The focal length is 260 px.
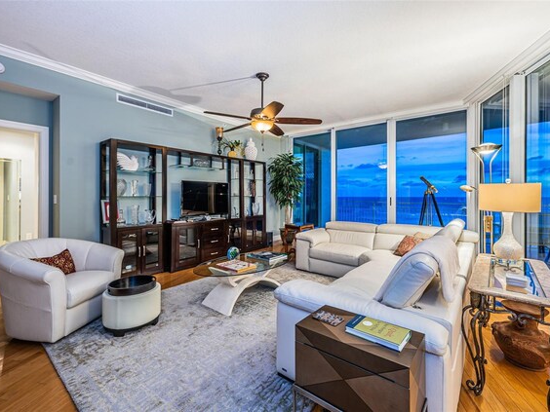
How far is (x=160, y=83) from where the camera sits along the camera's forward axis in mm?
3717

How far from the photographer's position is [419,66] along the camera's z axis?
3.30 m

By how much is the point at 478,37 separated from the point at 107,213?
15.8 ft

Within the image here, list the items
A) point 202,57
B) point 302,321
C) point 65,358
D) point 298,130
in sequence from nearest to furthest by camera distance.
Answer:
point 302,321 → point 65,358 → point 202,57 → point 298,130

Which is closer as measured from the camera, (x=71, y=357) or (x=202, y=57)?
(x=71, y=357)

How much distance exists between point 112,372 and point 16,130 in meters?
3.40

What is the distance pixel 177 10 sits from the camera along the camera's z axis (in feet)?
7.33

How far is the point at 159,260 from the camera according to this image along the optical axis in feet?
13.3

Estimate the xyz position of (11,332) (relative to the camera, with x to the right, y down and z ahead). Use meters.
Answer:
(-2.20, 1.06, 2.17)

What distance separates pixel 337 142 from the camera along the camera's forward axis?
6006 millimetres

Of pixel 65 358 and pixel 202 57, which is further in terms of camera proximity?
pixel 202 57

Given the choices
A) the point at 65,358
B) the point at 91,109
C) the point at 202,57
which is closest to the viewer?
the point at 65,358

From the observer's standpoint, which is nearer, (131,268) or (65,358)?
(65,358)

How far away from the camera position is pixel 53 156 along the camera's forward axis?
3478mm

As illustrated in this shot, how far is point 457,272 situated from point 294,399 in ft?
5.14

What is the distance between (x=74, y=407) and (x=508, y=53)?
197 inches

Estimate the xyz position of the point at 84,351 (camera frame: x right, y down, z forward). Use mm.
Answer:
(-1492, 1135, 2042)

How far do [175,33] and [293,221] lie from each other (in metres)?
4.96

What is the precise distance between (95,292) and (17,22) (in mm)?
2604

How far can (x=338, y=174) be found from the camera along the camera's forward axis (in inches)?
239

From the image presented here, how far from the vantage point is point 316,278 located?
389 cm

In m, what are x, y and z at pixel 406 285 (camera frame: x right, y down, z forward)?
(0.70, 0.43, 1.43)

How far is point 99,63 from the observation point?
10.4ft
